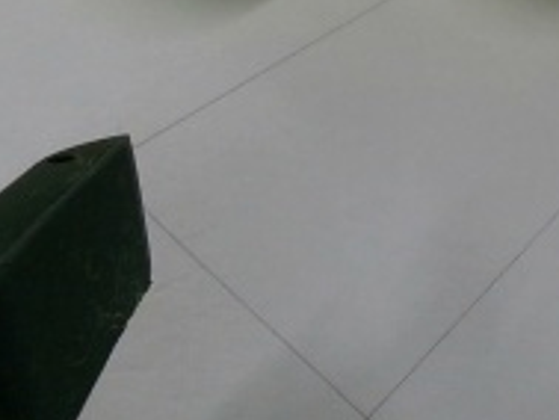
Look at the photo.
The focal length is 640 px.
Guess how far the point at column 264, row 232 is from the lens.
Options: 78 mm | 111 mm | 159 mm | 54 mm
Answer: 159 mm
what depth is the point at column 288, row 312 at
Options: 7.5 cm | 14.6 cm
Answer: 14.6 cm
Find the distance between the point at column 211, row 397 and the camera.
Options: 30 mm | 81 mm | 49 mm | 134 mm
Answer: 134 mm
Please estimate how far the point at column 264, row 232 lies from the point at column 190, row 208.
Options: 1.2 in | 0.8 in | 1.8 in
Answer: 0.8 in
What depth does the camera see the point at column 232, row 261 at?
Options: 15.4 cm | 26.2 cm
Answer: 15.4 cm
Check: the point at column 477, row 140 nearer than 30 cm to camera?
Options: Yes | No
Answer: Yes
